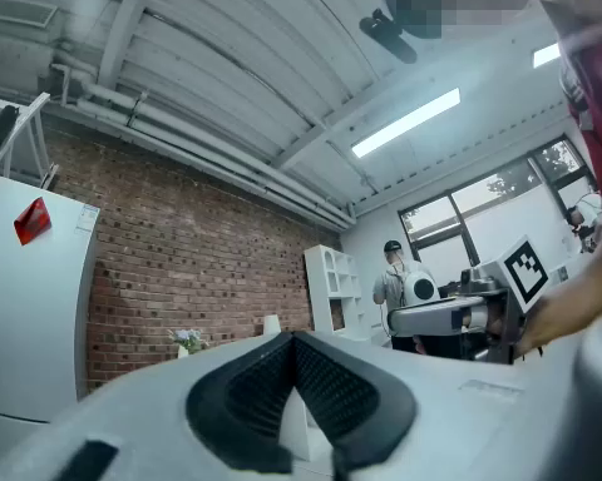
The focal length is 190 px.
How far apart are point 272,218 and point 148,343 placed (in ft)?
6.008

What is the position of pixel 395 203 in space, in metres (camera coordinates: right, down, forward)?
(1.640, -0.637, 3.103)

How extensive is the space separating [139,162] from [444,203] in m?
3.999

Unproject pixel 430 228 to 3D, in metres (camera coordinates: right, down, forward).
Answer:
(2.100, -0.194, 2.780)

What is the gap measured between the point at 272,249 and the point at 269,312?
0.711 m

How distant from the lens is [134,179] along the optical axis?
46.14 inches

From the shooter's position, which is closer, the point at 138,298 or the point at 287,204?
the point at 138,298

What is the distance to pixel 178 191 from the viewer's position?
147.2 cm

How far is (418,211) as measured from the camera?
2944mm

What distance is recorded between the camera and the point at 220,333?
1346 millimetres

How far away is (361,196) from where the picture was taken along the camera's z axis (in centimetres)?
328.2

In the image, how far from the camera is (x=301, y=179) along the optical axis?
2.659 metres

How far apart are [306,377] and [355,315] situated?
2.748m

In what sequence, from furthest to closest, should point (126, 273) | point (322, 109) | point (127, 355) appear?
point (322, 109)
point (126, 273)
point (127, 355)

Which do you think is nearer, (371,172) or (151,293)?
(151,293)

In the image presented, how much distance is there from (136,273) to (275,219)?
165.6 centimetres

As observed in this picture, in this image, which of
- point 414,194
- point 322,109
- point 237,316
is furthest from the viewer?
point 414,194

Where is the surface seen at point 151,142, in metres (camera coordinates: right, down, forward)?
(-1.241, -0.843, 1.205)

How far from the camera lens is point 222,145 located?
1.481m

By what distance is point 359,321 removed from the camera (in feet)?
8.267

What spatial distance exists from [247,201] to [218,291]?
1094 mm

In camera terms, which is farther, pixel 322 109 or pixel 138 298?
pixel 322 109

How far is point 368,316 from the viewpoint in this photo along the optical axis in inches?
111.70
